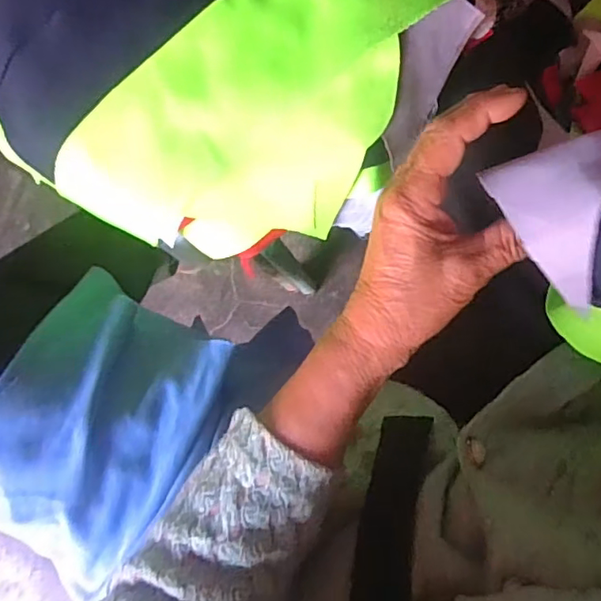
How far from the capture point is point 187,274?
0.799m

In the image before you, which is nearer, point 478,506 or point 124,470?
point 478,506

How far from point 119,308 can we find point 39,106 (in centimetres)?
15.5

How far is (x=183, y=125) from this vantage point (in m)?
0.360

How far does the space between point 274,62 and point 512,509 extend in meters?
0.297

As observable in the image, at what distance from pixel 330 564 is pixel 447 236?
8.10 inches

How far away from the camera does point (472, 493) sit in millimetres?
303

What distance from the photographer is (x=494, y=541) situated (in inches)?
10.94

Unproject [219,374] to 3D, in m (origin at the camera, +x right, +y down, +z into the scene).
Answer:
(-0.057, 0.051, 0.414)

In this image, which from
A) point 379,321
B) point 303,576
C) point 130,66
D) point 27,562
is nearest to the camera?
point 379,321

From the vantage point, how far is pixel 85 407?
1.333 ft

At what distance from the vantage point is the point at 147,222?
1.310 feet

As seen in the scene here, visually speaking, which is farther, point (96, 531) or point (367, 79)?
point (96, 531)

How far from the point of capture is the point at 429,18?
13.44 inches

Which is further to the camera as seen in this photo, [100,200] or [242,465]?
[100,200]

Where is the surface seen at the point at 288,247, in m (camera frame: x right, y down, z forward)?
(-0.012, -0.057, 0.577)

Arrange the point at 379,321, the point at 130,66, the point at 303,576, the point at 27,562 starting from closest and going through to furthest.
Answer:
the point at 379,321 < the point at 303,576 < the point at 130,66 < the point at 27,562

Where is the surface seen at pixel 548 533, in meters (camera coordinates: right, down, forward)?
(0.129, 0.119, 0.292)

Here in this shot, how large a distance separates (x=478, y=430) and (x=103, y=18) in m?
0.359

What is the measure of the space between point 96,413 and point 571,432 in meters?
0.314

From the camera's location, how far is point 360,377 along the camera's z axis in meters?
0.289

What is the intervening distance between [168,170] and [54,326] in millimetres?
152

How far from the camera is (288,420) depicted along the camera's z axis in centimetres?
30.0
